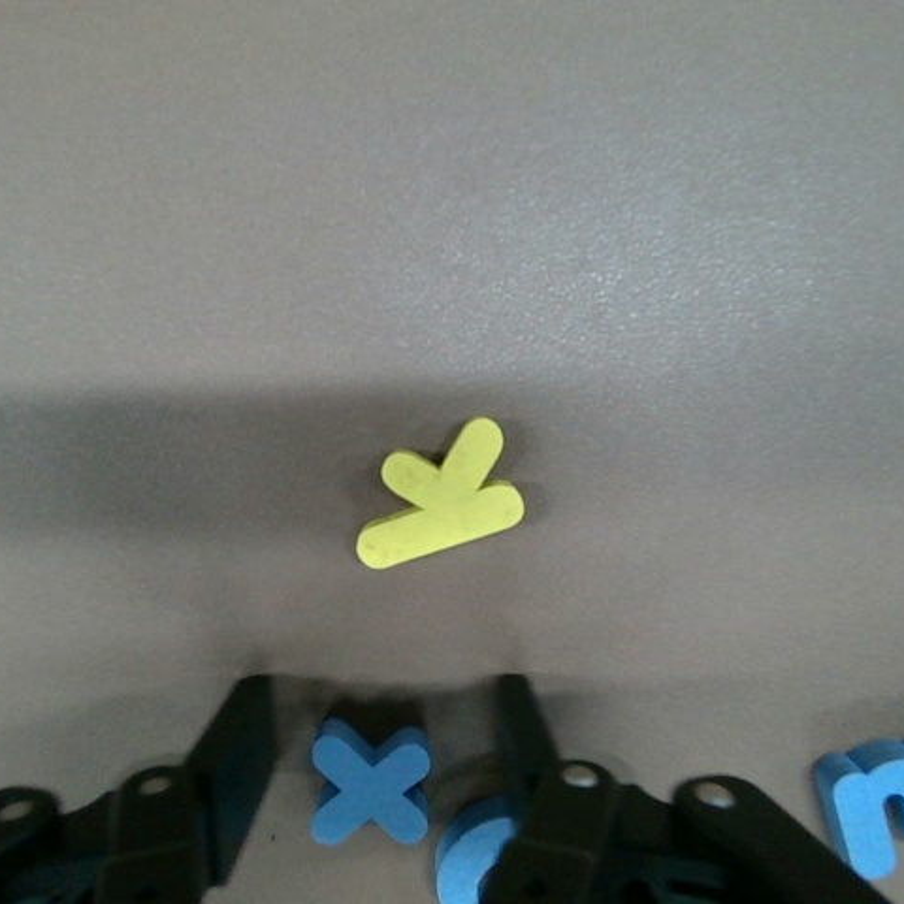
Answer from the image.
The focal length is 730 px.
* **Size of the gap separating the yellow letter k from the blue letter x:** 34 millimetres
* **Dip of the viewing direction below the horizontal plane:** 84°
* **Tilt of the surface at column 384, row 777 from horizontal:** 0°
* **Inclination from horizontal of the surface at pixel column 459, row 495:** 2°
